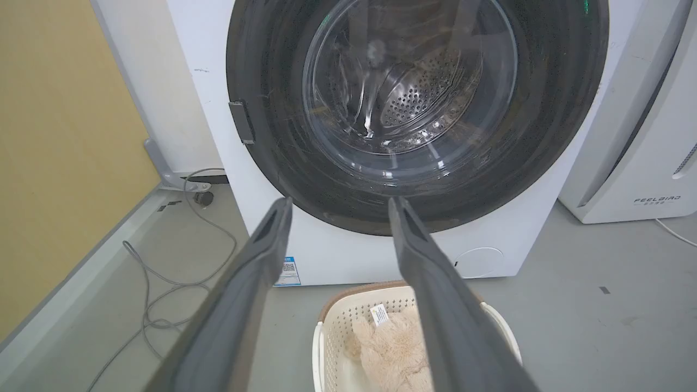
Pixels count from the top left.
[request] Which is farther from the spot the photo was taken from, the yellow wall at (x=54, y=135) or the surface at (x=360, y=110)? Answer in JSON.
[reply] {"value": "yellow wall at (x=54, y=135)"}
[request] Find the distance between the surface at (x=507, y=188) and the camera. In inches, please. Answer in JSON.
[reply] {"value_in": 16.6}
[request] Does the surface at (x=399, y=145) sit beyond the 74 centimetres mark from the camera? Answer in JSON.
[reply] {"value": false}
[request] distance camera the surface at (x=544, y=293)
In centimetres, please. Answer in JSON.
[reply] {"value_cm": 61.9}
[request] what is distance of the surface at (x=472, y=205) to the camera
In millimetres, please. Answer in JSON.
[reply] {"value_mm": 444}
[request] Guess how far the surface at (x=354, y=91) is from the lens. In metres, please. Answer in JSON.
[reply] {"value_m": 0.422}
